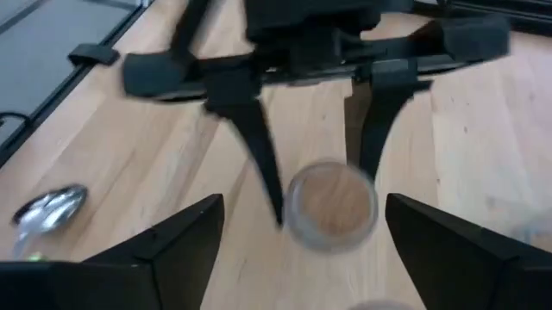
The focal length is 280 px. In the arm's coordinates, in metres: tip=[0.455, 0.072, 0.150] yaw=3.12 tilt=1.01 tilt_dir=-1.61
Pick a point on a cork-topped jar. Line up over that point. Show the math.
Cork-topped jar: pixel (332, 205)
Spot straight below the gripper: (302, 211)
Offset right in the image ≈ 0.013 m
Offset up in the image ≈ 0.002 m
Image right, in the arm's axes = (cos(yaw), sin(yaw)) = (cos(3.12), sin(3.12)) = (-1.000, 0.022)
Image up, in the arm's axes = (-sin(yaw), cos(yaw)) = (-0.022, -1.000)
Move = offset right * image right + offset up * image up = 0.013 * (-1.000, 0.022) + 0.002 * (-0.022, -1.000) = (-0.013, -0.002) m
Target = tip + move = (0.455, 0.072) + (-0.013, -0.002) = (0.442, 0.070) m
Length of the move = sqrt((-0.013)^2 + (-0.002)^2) = 0.013 m
Already lined up (within 0.02 m)? 0.013 < 0.02, so yes
